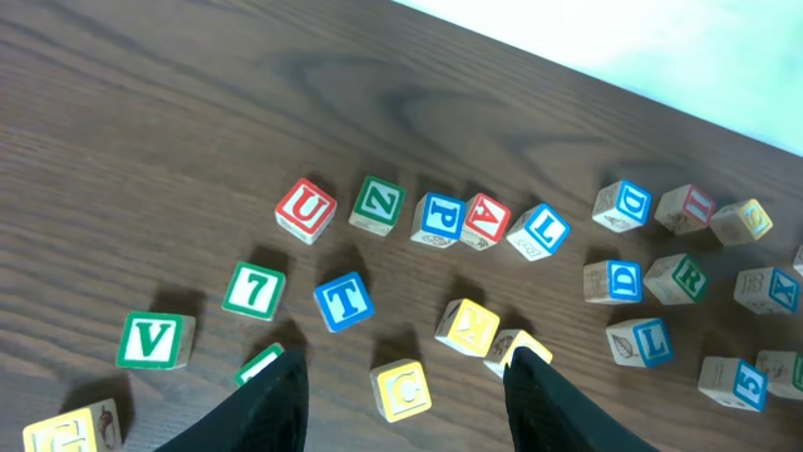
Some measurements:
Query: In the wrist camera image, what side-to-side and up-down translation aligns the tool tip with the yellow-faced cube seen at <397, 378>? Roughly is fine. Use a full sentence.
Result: The move is 4 millimeters to the left and 126 millimeters down.
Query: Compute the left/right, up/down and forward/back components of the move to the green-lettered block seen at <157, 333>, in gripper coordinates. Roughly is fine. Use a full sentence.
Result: Go 140 millimeters to the left, 84 millimeters down and 109 millimeters forward.
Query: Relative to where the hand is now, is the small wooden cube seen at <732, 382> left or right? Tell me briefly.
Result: Confirmed: right.
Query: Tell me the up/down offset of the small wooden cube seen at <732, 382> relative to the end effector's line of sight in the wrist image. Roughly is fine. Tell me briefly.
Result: Jog 178 millimeters down.
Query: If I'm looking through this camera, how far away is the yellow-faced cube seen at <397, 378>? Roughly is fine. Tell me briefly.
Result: 255 millimeters.
